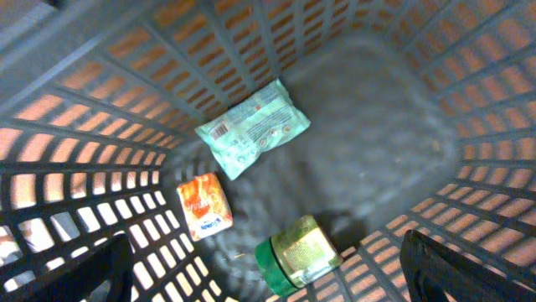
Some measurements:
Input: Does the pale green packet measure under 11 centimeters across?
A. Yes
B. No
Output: A
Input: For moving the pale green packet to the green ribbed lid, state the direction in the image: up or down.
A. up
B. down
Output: B
